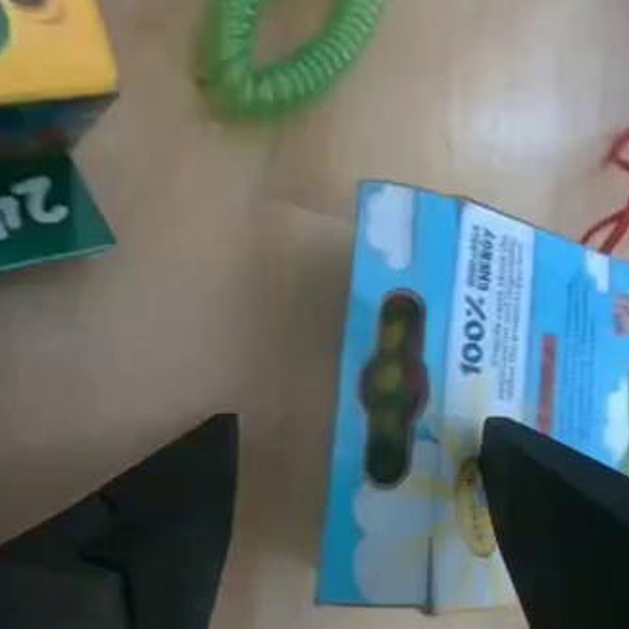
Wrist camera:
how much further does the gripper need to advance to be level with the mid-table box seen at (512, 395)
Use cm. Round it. about 1 centimeter
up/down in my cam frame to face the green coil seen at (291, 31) up
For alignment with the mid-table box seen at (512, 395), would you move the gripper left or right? right
